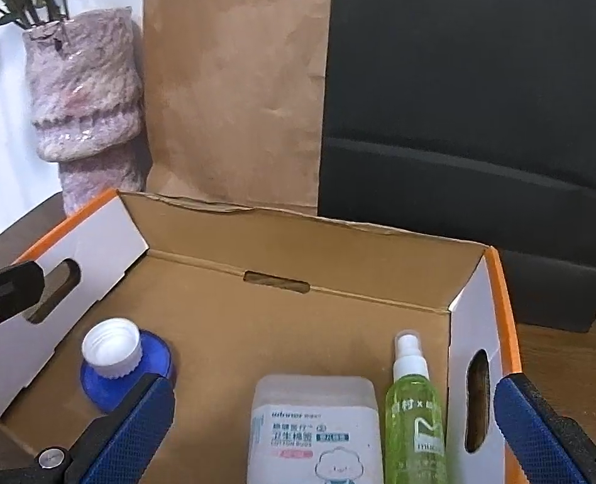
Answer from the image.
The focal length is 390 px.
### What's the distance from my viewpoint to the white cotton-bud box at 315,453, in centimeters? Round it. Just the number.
15

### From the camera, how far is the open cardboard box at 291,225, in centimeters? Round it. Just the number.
29

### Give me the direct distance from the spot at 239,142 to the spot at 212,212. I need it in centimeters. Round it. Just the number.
7

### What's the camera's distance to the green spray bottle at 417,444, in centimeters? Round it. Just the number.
16

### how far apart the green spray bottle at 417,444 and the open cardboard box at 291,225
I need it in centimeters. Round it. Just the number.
18

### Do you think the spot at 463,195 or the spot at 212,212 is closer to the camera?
spot at 463,195

